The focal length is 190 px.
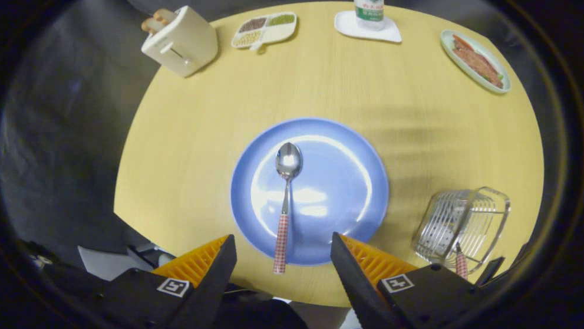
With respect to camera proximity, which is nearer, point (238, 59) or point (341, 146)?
point (341, 146)

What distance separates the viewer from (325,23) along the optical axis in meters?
0.308

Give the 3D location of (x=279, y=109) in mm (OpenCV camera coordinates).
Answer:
(-19, -97, 286)

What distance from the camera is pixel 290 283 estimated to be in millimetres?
232

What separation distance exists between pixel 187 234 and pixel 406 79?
47.2 cm

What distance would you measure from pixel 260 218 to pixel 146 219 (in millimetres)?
264

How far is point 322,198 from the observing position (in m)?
0.244

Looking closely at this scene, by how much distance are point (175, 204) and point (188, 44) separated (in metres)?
0.359

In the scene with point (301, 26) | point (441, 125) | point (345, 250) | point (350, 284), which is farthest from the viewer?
point (301, 26)

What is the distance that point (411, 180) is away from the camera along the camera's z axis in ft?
0.718

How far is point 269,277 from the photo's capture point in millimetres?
240

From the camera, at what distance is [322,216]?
0.239 metres

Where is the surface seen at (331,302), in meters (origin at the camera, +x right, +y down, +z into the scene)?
(0.062, 0.238, 0.213)

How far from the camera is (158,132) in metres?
0.335

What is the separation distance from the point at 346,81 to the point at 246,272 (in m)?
0.375

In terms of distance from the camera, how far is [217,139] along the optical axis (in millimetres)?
299

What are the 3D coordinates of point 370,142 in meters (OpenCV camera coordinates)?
(0.107, -0.033, 0.245)

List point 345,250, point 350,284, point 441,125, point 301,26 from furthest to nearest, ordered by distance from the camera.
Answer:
1. point 301,26
2. point 441,125
3. point 345,250
4. point 350,284

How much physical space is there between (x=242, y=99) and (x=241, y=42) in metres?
0.175

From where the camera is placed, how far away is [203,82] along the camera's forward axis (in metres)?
0.335

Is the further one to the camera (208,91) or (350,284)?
(208,91)

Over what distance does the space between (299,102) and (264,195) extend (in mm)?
166

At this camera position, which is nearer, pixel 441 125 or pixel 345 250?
pixel 345 250
